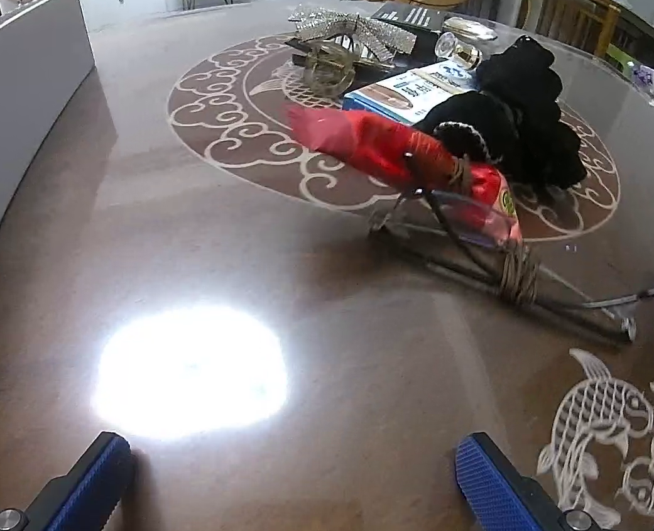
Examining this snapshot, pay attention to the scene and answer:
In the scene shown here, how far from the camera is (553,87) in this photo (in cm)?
18.9

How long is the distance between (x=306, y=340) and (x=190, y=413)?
4.8 cm

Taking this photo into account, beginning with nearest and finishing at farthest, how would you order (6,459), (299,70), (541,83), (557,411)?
1. (6,459)
2. (557,411)
3. (541,83)
4. (299,70)

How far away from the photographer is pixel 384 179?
14.3 centimetres

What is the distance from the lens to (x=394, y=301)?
5.99 inches

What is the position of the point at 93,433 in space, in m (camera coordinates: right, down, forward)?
(-0.079, 0.055, 0.106)

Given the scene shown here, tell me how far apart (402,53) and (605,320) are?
228 millimetres

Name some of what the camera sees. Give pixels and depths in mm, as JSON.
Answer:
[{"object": "round brown table", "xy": [239, 269], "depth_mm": 154}, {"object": "black box", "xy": [411, 14], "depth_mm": 292}, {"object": "black cloth pouch", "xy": [521, 124], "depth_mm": 192}, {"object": "red snack packet", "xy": [383, 146], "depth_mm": 137}, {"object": "silver bow ornament", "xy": [345, 27], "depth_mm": 243}, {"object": "blue-and-white box", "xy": [411, 90], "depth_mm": 217}]

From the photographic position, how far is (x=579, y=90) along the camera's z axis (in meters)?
0.401

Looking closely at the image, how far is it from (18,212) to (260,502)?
0.205 m

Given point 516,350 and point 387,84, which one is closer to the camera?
point 516,350

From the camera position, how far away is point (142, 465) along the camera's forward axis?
10.2 cm

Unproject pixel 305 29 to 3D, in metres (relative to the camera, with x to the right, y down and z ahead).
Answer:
(-0.011, -0.167, 0.237)

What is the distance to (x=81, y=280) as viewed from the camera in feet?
0.476

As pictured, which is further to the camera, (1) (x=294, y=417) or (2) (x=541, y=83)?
(2) (x=541, y=83)

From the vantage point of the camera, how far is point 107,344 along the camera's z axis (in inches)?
5.02

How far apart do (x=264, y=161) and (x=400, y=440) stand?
0.148 metres

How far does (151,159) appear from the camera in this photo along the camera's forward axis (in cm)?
19.7
